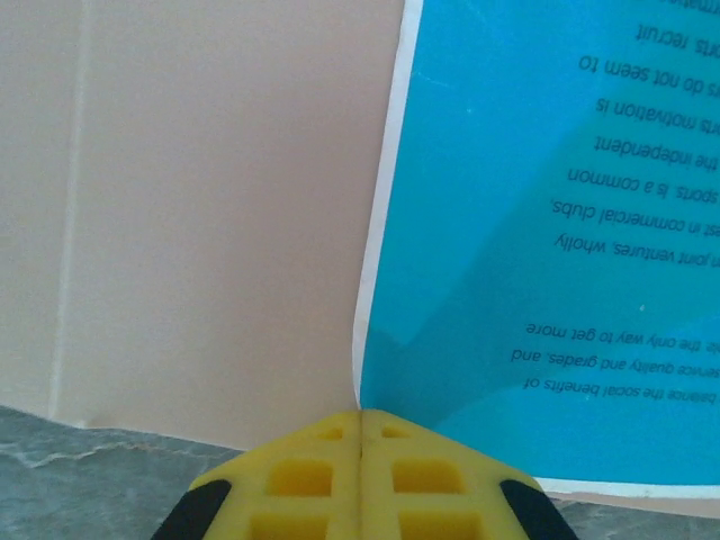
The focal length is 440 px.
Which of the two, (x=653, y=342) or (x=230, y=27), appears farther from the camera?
(x=653, y=342)

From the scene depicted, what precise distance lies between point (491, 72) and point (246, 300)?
6.4cm

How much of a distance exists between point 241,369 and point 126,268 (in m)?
0.031

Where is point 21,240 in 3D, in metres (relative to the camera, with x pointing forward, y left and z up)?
(0.083, 0.065, 0.005)

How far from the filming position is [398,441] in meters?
0.075

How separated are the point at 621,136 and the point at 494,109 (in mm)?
26

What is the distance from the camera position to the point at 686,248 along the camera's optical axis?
0.092 metres

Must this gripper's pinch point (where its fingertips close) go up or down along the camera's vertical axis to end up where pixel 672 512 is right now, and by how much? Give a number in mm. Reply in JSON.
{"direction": "down", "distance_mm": 30}

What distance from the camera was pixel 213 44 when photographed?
0.248ft

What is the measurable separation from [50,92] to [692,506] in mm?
172

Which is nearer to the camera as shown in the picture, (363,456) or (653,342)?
(363,456)

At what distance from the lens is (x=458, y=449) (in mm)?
72

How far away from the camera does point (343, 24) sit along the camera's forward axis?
0.076 meters

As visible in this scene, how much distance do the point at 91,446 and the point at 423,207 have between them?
0.090 m

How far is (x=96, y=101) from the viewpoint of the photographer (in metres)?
0.077

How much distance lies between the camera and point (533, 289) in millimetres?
92

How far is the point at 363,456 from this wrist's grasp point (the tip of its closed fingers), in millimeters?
24

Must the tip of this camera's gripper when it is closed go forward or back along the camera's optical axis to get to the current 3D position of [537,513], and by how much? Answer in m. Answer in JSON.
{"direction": "back", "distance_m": 0.038}

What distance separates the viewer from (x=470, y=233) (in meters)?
0.088

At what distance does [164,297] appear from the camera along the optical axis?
0.088m

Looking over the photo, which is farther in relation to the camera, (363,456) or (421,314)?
(421,314)

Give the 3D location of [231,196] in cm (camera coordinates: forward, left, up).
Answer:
(8.3, 2.5, 1.3)

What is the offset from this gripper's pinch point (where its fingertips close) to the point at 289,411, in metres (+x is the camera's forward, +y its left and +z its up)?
(0.003, 0.017, 0.003)

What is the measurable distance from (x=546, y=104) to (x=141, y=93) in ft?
0.243

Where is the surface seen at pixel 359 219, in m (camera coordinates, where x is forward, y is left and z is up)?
(0.087, 0.001, 0.009)
